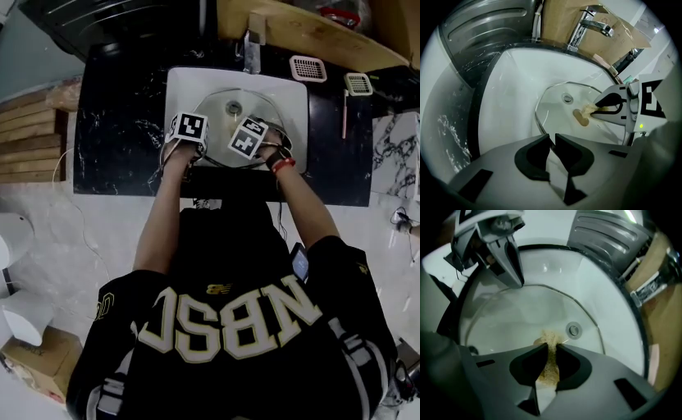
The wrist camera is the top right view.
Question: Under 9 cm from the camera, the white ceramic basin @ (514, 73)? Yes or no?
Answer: no

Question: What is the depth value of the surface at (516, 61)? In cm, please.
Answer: The surface at (516, 61) has a depth from the camera of 14.9 cm.

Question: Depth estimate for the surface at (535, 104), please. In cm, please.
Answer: Measured from the camera, the surface at (535, 104) is 17.5 cm away.

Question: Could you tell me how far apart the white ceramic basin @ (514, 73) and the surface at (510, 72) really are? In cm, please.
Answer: Between the white ceramic basin @ (514, 73) and the surface at (510, 72), the distance is 1.7 cm.

